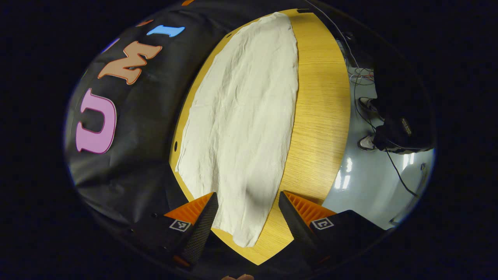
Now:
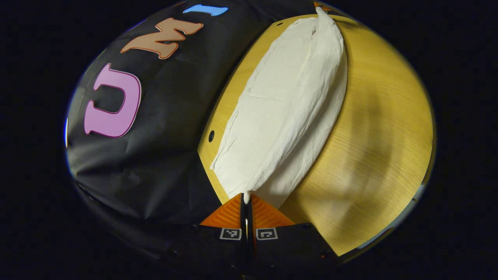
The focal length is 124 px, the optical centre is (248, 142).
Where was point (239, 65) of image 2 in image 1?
[193, 80]
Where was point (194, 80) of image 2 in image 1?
[157, 100]
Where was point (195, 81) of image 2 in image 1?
[158, 100]
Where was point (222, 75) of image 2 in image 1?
[179, 92]
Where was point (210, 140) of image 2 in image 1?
[175, 150]
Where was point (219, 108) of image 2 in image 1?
[179, 121]
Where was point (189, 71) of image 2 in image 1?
[152, 92]
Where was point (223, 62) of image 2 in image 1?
[179, 80]
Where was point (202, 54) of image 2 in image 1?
[161, 76]
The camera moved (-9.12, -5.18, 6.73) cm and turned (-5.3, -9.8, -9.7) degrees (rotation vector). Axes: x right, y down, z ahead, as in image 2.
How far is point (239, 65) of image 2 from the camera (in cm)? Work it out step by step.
In image 1: (193, 80)
Lens distortion: too large to triangulate
Depth by eye ≈ 49.6 cm
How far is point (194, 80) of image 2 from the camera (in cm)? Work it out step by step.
In image 1: (157, 100)
Lens distortion: too large to triangulate
Depth by eye ≈ 41.2 cm
